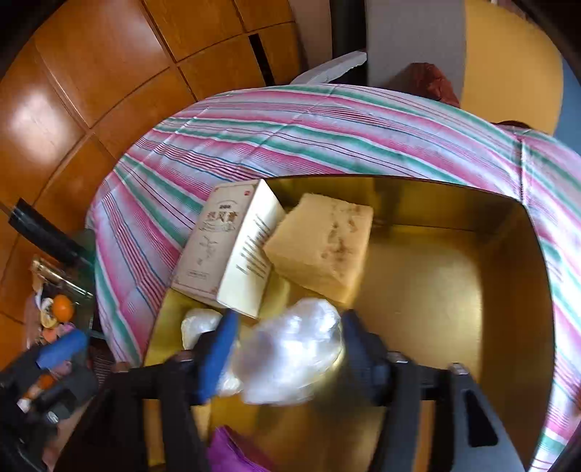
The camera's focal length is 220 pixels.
What's the camera depth reading for the surface at (466, 173)? Tell me briefly. -> Depth: 18.3 centimetres.
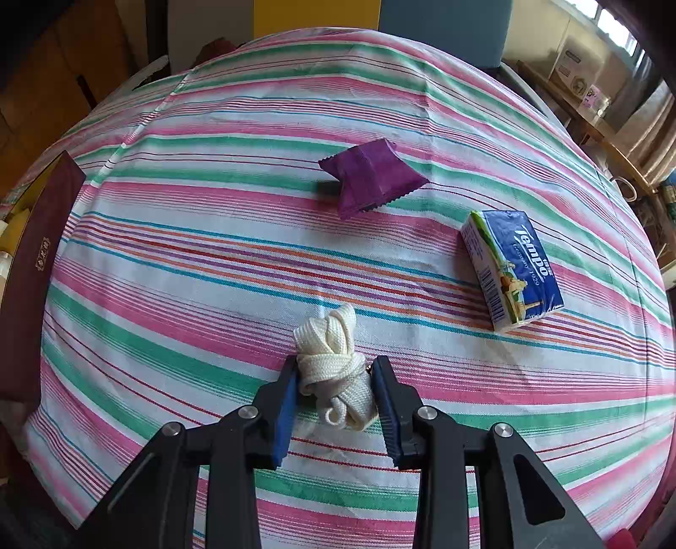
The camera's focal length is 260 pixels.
What's the camera depth reading for the surface at (515, 256)? Tell me briefly. -> Depth: 12.5 centimetres.
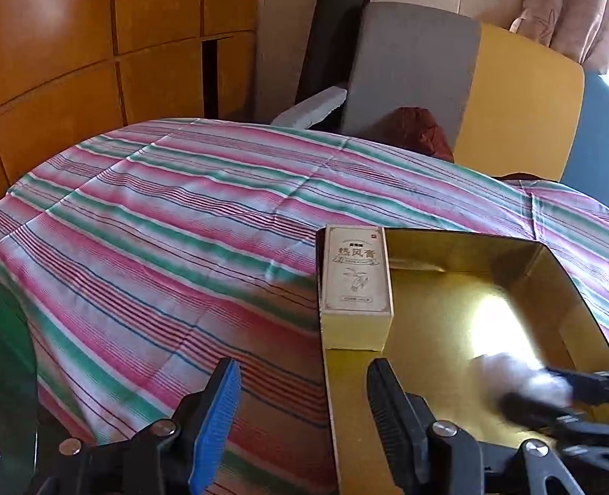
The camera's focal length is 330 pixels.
What's the camera depth reading for the surface at (564, 331)? Tell me briefly. -> Depth: 25.8 centimetres.
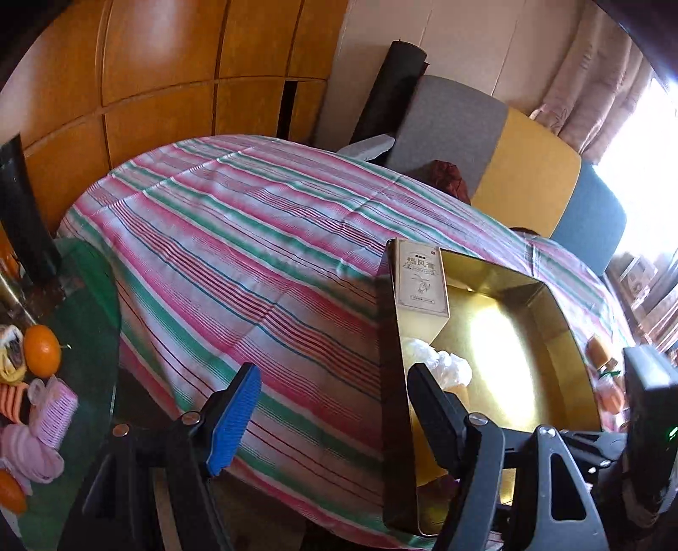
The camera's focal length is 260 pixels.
What's the camera depth reading for the surface at (213, 162)? Tell me briefly. -> Depth: 44.2 centimetres.
